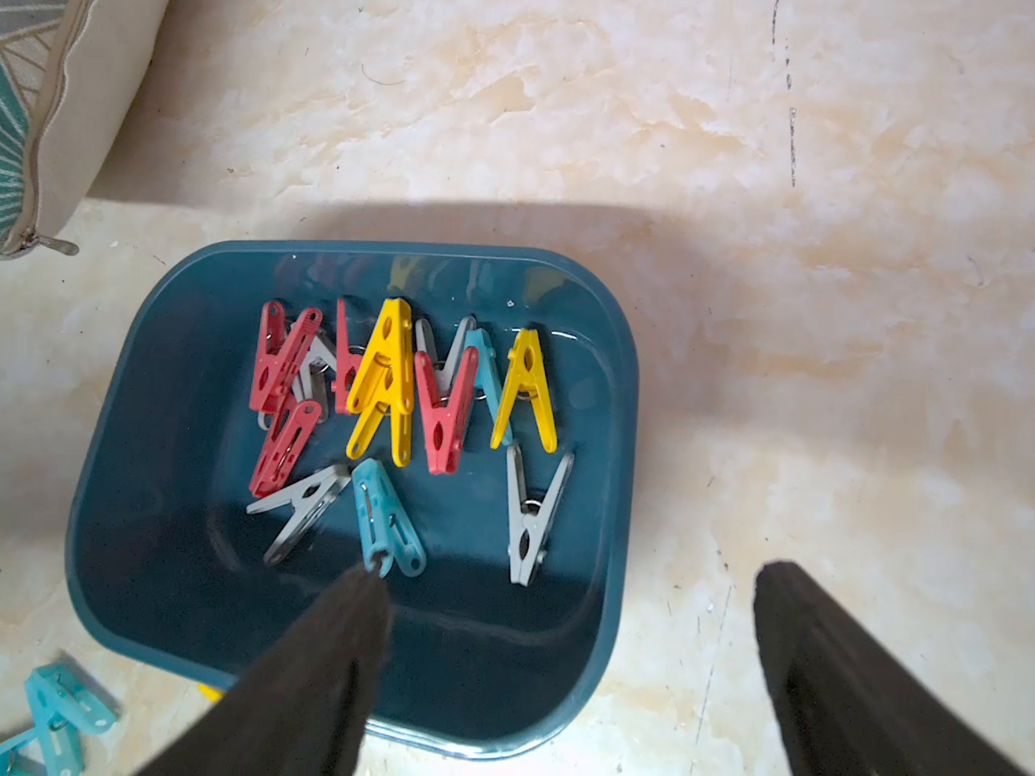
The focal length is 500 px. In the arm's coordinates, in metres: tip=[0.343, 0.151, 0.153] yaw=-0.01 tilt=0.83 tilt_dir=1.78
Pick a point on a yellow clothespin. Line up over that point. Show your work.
Yellow clothespin: at (526, 382)
Going straight down, the gripper lands at: (616, 570)
Gap right in the picture ≈ -0.046 m
Gap up in the picture ≈ 0.072 m
Picture right, in the arm's axes = (cos(yaw), sin(yaw)) = (cos(-0.01), sin(-0.01)) = (1.000, -0.010)
Picture up, in the arm's axes = (-sin(yaw), cos(yaw)) = (0.010, 1.000)
Move = gap right × picture right + gap up × picture up = -0.046 × (1.000, -0.010) + 0.072 × (0.010, 1.000) = (-0.045, 0.072) m
New position = tip + move = (0.343, 0.151) + (-0.045, 0.072) = (0.298, 0.223) m
Distance to move = √((-0.045)² + 0.072²) = 0.085 m
Lined up already (within 0.02 m)? 0.085 ≥ 0.02, so no
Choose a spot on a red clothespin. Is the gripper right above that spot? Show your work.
Red clothespin: at (447, 419)
Going straight down, the gripper lands at: (616, 570)
Gap right in the picture ≈ -0.081 m
Gap up in the picture ≈ 0.054 m
Picture right, in the arm's axes = (cos(yaw), sin(yaw)) = (cos(-0.01), sin(-0.01)) = (1.000, -0.010)
Picture up, in the arm's axes = (-sin(yaw), cos(yaw)) = (0.010, 1.000)
Move = gap right × picture right + gap up × picture up = -0.081 × (1.000, -0.010) + 0.054 × (0.010, 1.000) = (-0.080, 0.055) m
New position = tip + move = (0.343, 0.151) + (-0.080, 0.055) = (0.263, 0.206) m
Distance to move = √((-0.080)² + 0.055²) = 0.097 m
Lined up (within 0.02 m)? 0.097 ≥ 0.02, so no
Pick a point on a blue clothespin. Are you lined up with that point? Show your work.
Blue clothespin: at (387, 535)
Going straight down, the gripper lands at: (616, 570)
Gap right in the picture ≈ -0.112 m
Gap up in the picture ≈ 0.007 m
Picture right, in the arm's axes = (cos(yaw), sin(yaw)) = (cos(-0.01), sin(-0.01)) = (1.000, -0.010)
Picture up, in the arm's axes = (-sin(yaw), cos(yaw)) = (0.010, 1.000)
Move = gap right × picture right + gap up × picture up = -0.112 × (1.000, -0.010) + 0.007 × (0.010, 1.000) = (-0.112, 0.008) m
New position = tip + move = (0.343, 0.151) + (-0.112, 0.008) = (0.231, 0.159) m
Distance to move = √((-0.112)² + 0.008²) = 0.112 m
Lined up (within 0.02 m)? 0.112 ≥ 0.02, so no
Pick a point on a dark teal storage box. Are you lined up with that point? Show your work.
Dark teal storage box: at (496, 650)
Going straight down, the gripper lands at: (616, 570)
Gap right in the picture ≈ -0.060 m
Gap up in the picture ≈ -0.036 m
Picture right, in the arm's axes = (cos(yaw), sin(yaw)) = (cos(-0.01), sin(-0.01)) = (1.000, -0.010)
Picture up, in the arm's axes = (-sin(yaw), cos(yaw)) = (0.010, 1.000)
Move = gap right × picture right + gap up × picture up = -0.060 × (1.000, -0.010) + (-0.036) × (0.010, 1.000) = (-0.060, -0.035) m
New position = tip + move = (0.343, 0.151) + (-0.060, -0.035) = (0.283, 0.116) m
Distance to move = √((-0.060)² + (-0.035)²) = 0.069 m
Lined up (within 0.02 m)? 0.069 ≥ 0.02, so no
